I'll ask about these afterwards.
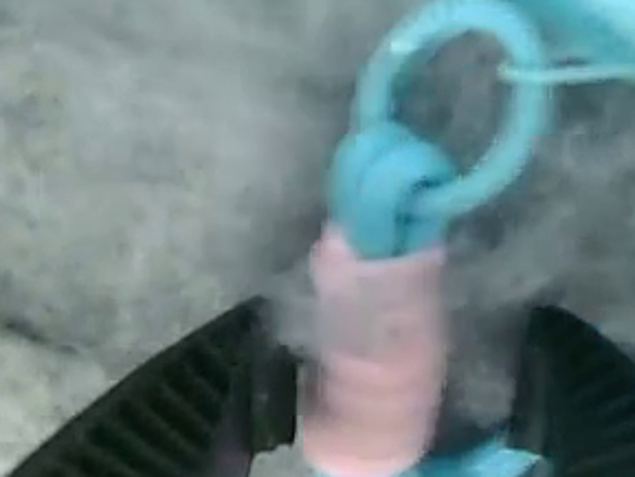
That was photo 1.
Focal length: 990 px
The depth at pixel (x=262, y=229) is 11.3 centimeters.
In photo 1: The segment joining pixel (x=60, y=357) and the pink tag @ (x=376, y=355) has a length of 3.8 centimeters.
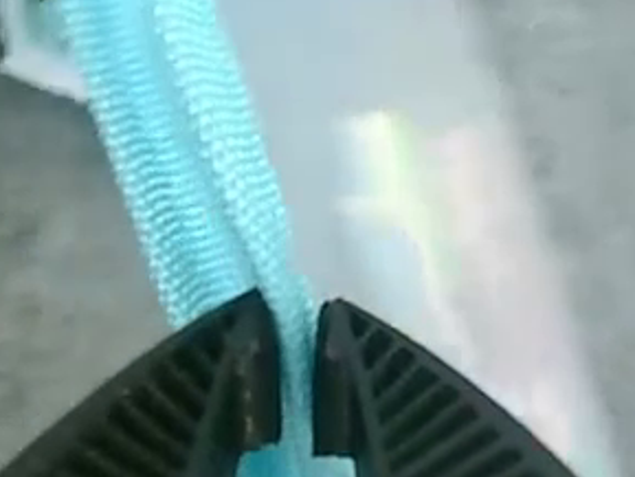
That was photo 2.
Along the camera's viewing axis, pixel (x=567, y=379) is 25.0 centimeters out.
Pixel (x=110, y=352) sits 19.9 centimeters from the camera.
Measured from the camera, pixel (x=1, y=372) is 19.0 centimeters away.
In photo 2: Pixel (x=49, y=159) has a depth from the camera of 19.5 centimeters.
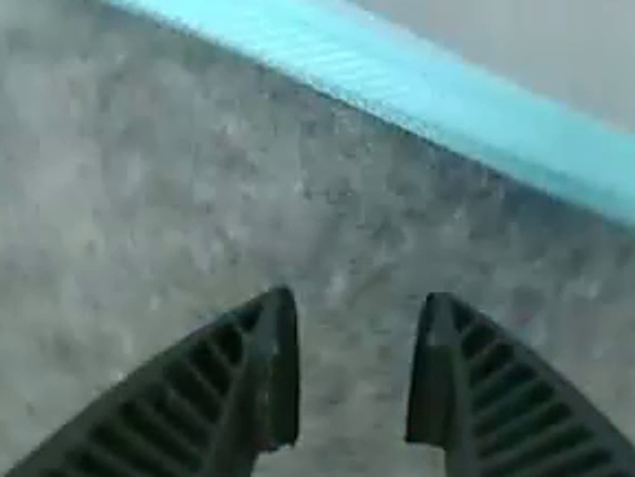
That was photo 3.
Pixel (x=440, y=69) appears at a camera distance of 15.1 centimeters.
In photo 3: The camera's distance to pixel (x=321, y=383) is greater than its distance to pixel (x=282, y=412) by 4.4 centimeters.
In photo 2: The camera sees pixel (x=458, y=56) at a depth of 23.7 centimeters.
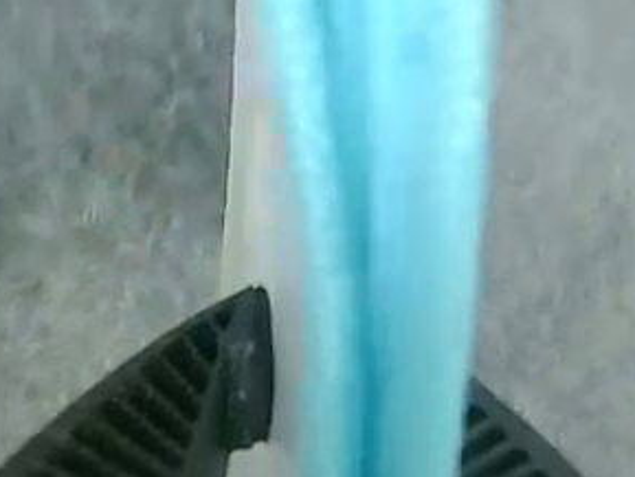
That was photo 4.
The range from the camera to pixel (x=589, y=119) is 41.3 centimeters.
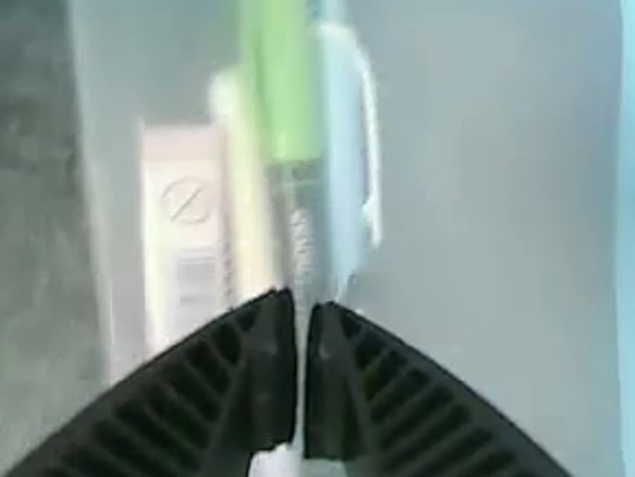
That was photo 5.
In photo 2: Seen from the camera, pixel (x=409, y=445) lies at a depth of 10.5 centimeters.
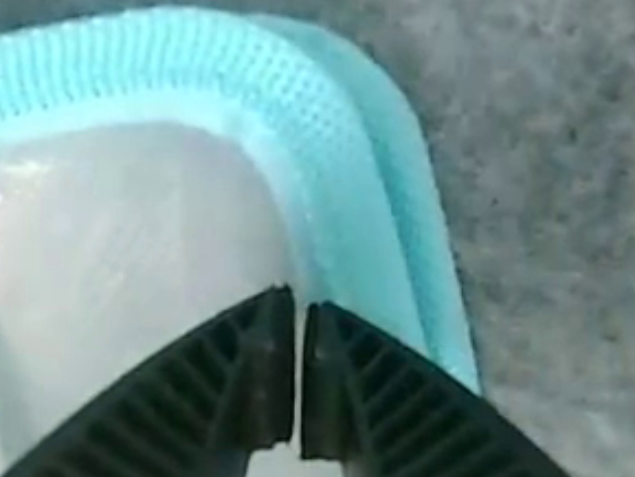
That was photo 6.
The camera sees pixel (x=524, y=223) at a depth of 11.7 centimeters.
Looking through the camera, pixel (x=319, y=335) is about 12.0 centimeters away.
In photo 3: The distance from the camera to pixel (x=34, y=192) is 15.4 centimeters.
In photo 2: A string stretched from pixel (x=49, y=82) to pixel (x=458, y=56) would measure 9.7 centimeters.
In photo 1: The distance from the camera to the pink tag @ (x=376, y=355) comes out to 11.3 centimeters.
